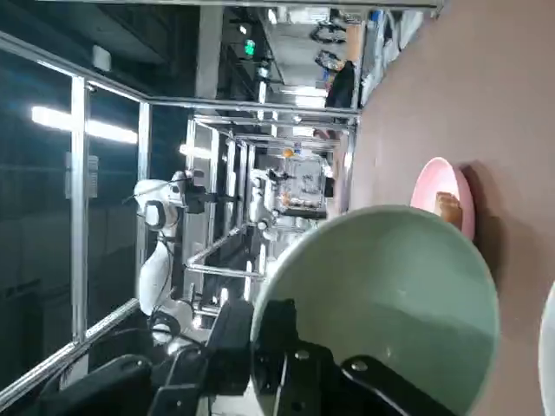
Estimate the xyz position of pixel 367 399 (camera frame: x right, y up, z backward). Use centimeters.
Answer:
(2.4, -5.1, -9.0)

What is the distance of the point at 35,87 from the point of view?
2840 mm

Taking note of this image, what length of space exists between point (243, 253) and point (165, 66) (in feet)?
9.756

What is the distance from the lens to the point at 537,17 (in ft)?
0.968

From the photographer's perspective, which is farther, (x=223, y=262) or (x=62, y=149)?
(x=223, y=262)

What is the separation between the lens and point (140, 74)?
412.9 cm

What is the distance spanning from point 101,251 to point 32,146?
1255 mm

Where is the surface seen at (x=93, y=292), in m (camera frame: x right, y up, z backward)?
(-1.990, -0.863, -3.545)

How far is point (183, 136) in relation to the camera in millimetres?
4527

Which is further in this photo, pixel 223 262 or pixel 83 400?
pixel 223 262

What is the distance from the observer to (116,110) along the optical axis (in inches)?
143.63

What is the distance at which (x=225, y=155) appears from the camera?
4316 millimetres

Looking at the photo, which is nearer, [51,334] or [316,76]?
[51,334]

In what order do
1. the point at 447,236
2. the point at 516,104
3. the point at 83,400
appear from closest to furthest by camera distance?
the point at 83,400 → the point at 447,236 → the point at 516,104

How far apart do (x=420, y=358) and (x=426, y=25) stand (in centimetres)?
67.3

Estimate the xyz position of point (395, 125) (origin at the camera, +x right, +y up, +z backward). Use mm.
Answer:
(287, 214, -828)

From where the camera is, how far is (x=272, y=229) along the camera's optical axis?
380.4 cm

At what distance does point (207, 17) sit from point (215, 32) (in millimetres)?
237

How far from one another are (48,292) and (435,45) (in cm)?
372.7

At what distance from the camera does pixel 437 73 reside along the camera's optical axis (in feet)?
1.801

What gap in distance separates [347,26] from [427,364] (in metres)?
2.805

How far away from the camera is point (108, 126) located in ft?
10.366

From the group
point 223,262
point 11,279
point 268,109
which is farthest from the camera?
point 223,262
